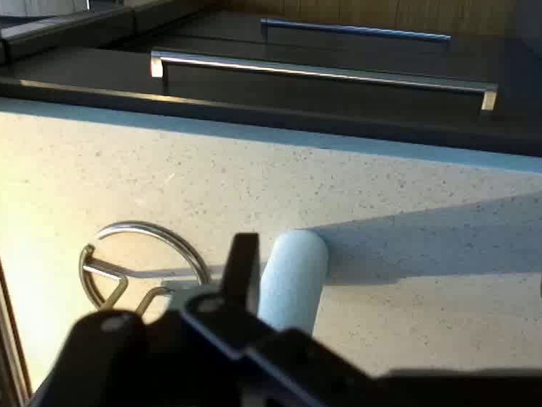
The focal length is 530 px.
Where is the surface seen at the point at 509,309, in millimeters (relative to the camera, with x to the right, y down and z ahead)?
(223, 99, 485)

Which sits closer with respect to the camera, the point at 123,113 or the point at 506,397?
the point at 506,397

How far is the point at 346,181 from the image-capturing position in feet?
1.509

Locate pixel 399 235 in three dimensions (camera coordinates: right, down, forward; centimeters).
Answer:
(11.6, 2.9, 47.3)

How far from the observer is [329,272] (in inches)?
19.97

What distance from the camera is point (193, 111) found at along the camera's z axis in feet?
1.627

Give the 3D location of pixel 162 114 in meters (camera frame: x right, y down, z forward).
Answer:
(-0.102, -0.084, 0.505)

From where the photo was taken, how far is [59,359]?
3.91 inches

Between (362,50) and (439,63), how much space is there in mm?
121

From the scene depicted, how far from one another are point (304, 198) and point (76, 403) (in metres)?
0.394

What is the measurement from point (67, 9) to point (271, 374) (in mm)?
977

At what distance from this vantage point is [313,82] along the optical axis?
537 millimetres

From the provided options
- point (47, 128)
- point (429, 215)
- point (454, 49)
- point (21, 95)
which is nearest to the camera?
point (429, 215)

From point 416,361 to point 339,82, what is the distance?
29.4cm

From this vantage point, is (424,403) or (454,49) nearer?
(424,403)

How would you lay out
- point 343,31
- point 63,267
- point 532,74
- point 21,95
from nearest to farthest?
point 21,95 < point 63,267 < point 532,74 < point 343,31

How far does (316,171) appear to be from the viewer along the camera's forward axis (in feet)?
1.514

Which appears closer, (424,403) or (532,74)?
(424,403)

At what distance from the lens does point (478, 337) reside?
50.6 centimetres

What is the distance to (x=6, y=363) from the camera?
2.060ft

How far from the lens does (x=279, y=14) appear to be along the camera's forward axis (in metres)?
1.282

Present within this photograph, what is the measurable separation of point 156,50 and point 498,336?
43.4cm

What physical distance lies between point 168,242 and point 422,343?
27.1 cm
